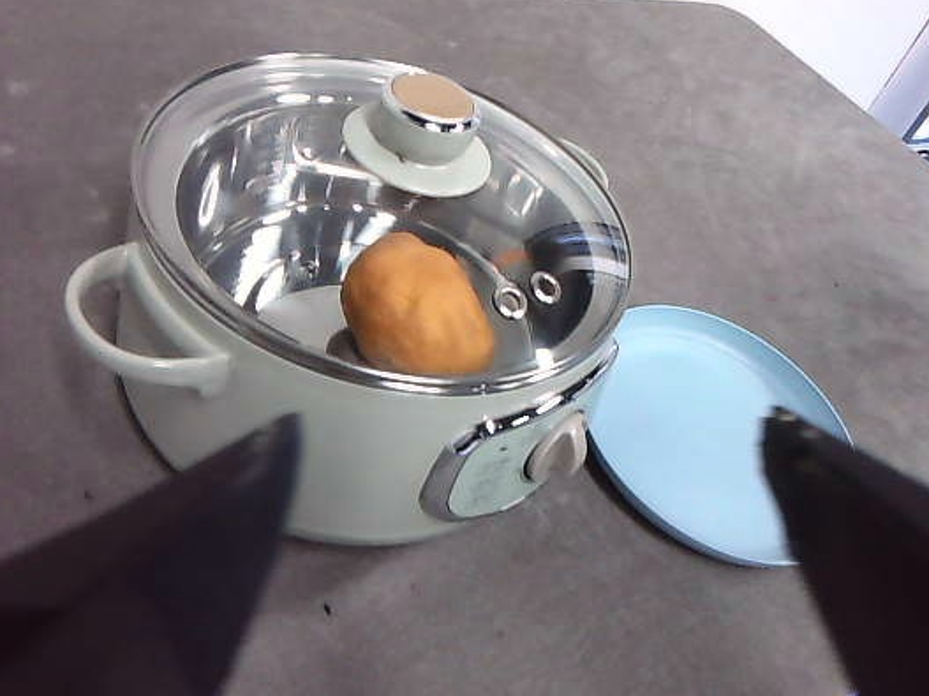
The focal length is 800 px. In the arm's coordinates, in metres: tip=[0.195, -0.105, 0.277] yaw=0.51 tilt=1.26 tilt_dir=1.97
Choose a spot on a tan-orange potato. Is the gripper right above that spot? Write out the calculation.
Tan-orange potato: at (420, 309)
Spot straight below the gripper: below the image
Error right in the image ≈ -0.005 m
Error up in the image ≈ 0.204 m
Image right, in the arm's axes = (cos(yaw), sin(yaw)) = (cos(0.51), sin(0.51)) = (0.873, 0.488)
Image up, in the arm's axes = (-sin(yaw), cos(yaw)) = (-0.488, 0.873)
Move = error right * image right + error up * image up = -0.005 * (0.873, 0.488) + 0.204 * (-0.488, 0.873) = (-0.104, 0.176) m
New position = tip + move = (0.195, -0.105) + (-0.104, 0.176) = (0.091, 0.071) m
Length of the move = sqrt((-0.104)^2 + 0.176^2) = 0.204 m
Lined up (within 0.02 m)? 0.204 >= 0.02, so no
